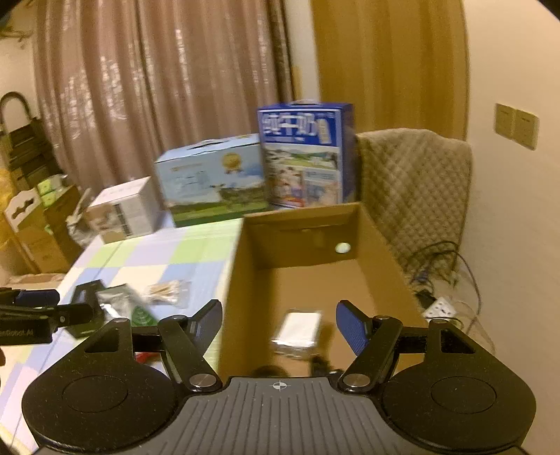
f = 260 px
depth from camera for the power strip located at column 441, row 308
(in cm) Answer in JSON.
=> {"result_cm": 63.7}
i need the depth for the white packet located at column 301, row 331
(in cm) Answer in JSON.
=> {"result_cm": 35.0}
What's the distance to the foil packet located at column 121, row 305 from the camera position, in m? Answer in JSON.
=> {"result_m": 0.423}
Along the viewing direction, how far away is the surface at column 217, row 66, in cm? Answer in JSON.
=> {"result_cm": 119.6}
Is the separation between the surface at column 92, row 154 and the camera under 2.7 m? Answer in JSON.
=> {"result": true}
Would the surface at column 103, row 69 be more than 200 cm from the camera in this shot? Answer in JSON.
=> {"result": false}
